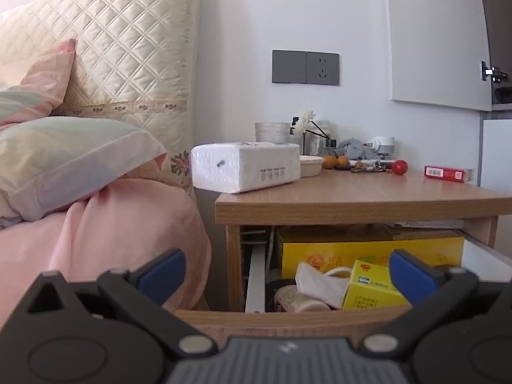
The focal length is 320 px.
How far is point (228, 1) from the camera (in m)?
0.700
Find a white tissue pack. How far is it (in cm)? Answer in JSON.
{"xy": [245, 167], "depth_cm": 36.2}
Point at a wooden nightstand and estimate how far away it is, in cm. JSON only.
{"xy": [361, 199], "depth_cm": 34.9}
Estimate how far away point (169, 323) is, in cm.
6.5
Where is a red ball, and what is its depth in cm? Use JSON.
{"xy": [399, 167], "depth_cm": 57.4}
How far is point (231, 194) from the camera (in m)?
0.365
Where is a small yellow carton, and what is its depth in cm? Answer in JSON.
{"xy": [372, 288], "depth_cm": 28.4}
